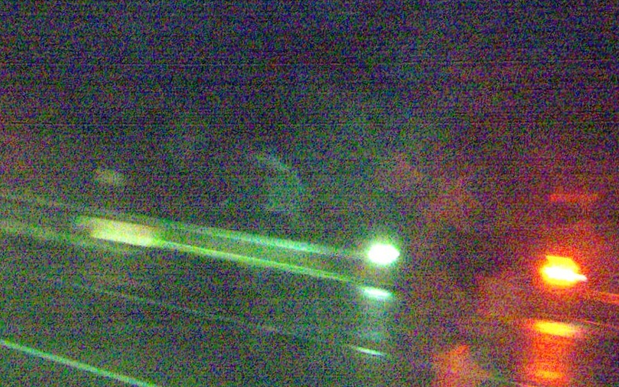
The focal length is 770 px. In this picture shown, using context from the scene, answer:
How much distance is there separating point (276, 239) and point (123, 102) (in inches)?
452

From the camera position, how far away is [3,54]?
51395mm

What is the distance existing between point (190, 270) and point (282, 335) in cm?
633

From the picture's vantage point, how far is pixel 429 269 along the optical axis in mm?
20830

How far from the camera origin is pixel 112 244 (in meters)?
15.1

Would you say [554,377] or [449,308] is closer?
[554,377]

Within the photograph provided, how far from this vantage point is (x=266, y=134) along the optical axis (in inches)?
1661

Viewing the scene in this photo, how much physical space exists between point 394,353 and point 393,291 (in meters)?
6.21

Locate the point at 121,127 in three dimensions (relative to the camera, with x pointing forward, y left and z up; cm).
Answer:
(3648, 919, 314)

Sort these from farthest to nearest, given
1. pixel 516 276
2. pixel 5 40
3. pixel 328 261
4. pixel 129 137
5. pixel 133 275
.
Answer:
pixel 5 40
pixel 129 137
pixel 328 261
pixel 516 276
pixel 133 275

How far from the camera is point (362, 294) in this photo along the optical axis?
15592 mm

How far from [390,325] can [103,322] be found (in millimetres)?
4267

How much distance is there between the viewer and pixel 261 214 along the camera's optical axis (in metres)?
42.7

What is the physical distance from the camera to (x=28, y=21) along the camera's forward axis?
52004 millimetres

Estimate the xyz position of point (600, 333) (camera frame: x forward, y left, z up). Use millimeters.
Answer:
(13441, -4631, -2200)

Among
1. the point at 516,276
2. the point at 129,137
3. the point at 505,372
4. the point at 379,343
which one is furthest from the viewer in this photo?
the point at 129,137

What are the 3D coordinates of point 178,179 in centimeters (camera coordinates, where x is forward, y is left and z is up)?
(1543, 269, 27)

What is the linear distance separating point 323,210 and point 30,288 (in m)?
38.0

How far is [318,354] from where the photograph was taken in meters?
8.54

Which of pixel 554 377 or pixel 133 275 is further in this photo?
pixel 133 275

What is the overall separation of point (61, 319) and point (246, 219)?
3435 centimetres

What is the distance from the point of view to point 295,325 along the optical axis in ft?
32.5

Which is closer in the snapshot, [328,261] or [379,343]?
[379,343]
